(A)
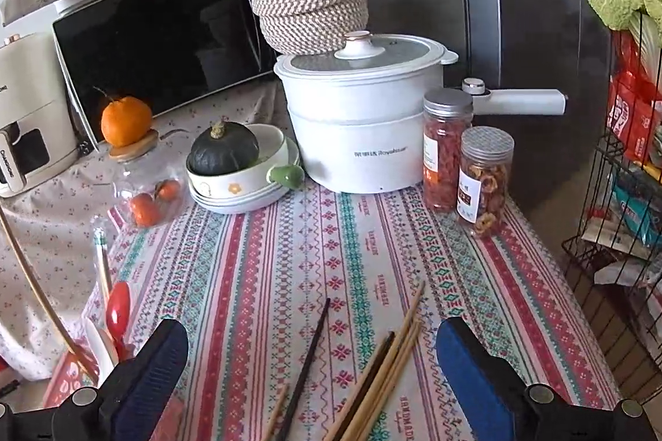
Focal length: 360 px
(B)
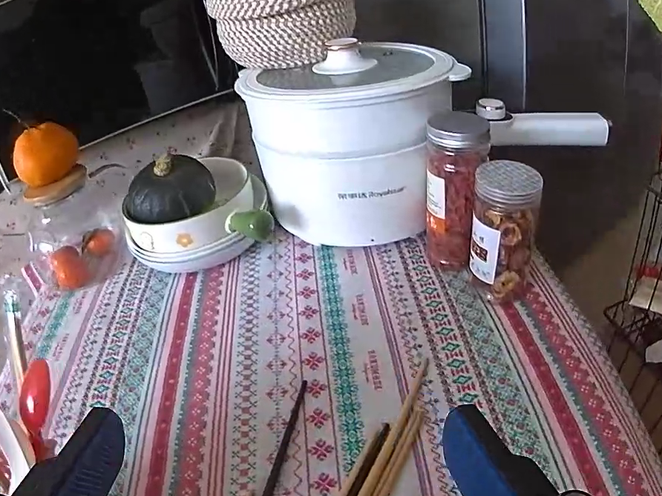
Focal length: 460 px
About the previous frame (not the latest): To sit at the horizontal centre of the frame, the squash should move right.
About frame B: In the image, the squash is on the left.
